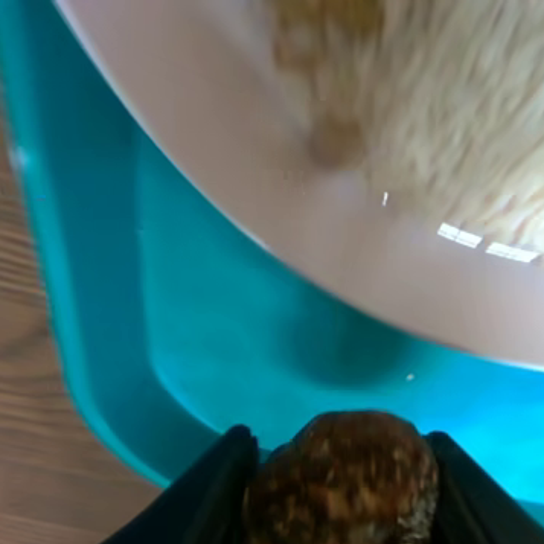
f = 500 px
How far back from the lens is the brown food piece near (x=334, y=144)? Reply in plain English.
As far as I can tell, the brown food piece near (x=334, y=144) is 91 mm from the camera.
